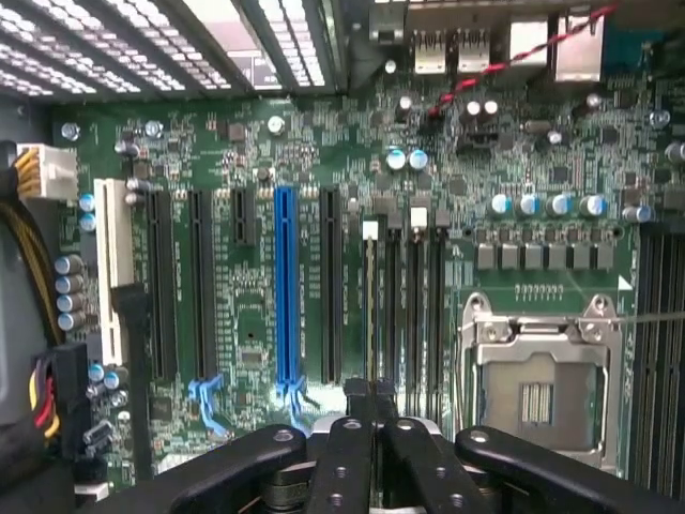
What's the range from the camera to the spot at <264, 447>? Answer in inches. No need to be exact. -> ~4 inches
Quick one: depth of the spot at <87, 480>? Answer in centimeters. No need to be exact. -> ~21 centimeters
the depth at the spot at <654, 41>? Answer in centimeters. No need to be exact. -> ~18 centimeters
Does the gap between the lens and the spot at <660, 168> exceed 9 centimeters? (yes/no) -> Yes
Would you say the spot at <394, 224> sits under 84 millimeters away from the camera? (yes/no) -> No
